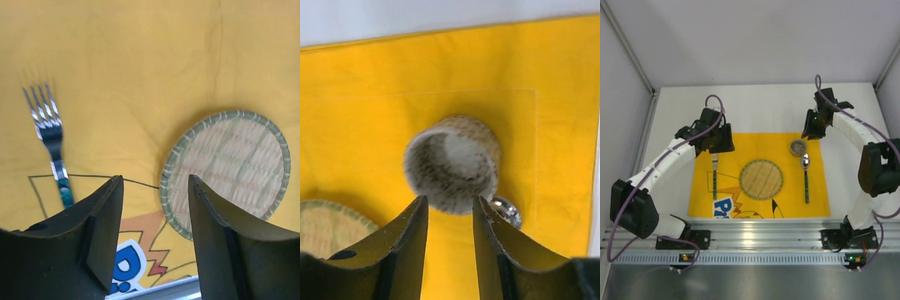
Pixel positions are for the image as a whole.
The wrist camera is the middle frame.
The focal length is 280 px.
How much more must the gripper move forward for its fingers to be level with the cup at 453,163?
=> About 7.1 centimetres.
